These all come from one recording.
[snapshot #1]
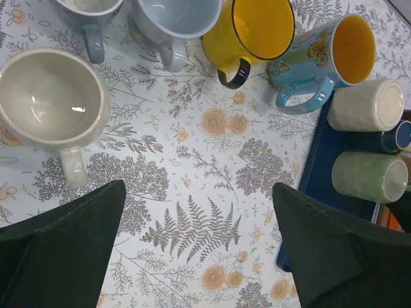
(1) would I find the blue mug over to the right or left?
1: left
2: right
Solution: 2: right
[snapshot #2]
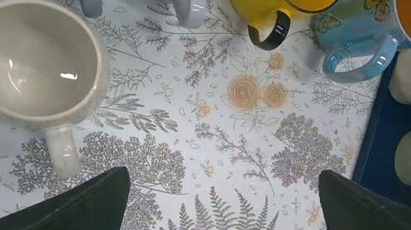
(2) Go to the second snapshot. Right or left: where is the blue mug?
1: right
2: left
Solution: 1: right
